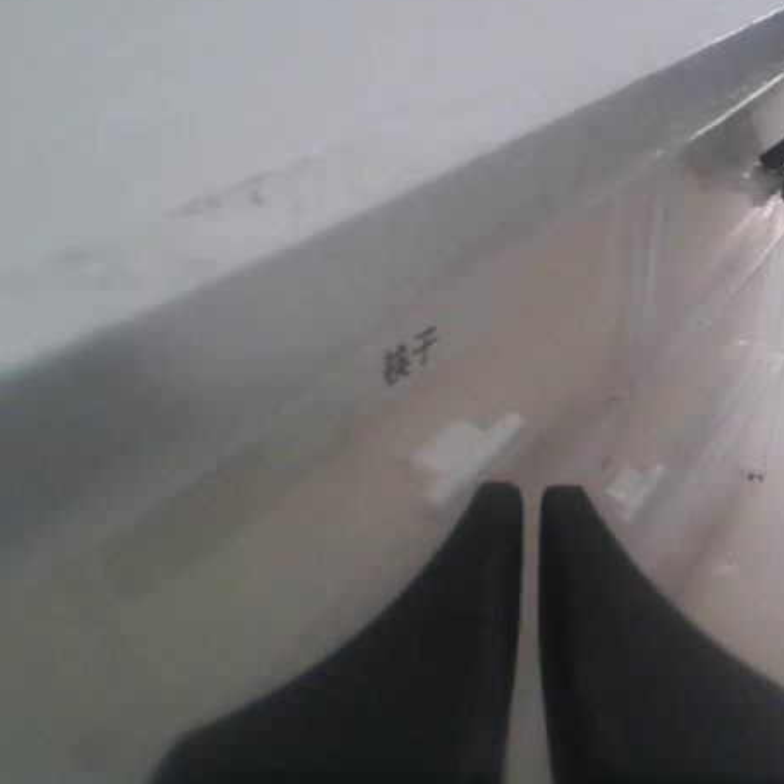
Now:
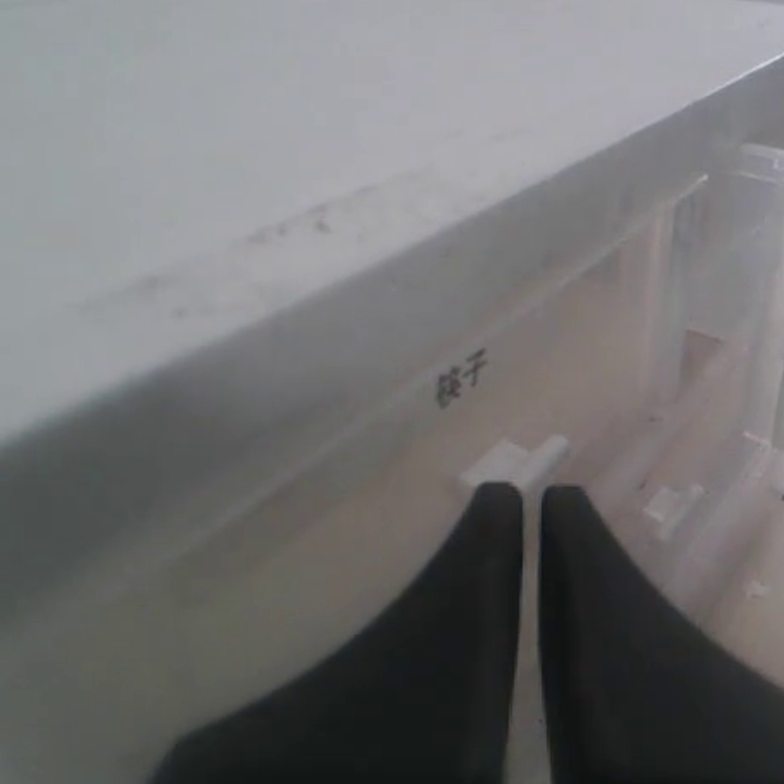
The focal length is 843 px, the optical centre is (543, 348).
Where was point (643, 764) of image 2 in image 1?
on the gripper
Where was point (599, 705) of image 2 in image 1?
on the gripper
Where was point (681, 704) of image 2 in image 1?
on the gripper
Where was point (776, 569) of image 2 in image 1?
[741, 549]
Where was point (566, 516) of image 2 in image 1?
on the gripper
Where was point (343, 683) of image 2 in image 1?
on the gripper
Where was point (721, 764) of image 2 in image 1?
on the gripper
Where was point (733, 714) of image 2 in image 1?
on the gripper
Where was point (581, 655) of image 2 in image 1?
on the gripper
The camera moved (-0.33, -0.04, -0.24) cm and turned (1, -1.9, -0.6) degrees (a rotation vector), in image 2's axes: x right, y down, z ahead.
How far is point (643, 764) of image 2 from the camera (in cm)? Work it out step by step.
Same point in image 1: it moves with the camera, so can't triangulate
Depth: about 5.3 cm
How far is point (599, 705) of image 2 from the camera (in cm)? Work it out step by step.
Same point in image 1: it moves with the camera, so can't triangulate
Depth: about 6.3 cm
